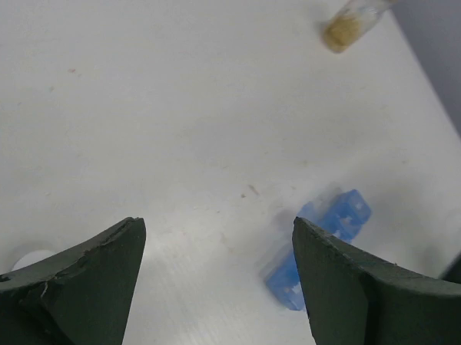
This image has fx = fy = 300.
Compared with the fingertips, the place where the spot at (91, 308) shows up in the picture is lower.
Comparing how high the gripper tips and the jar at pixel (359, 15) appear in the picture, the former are lower.
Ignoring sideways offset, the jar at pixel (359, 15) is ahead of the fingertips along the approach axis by 15 in.
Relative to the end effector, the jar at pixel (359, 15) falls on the right.
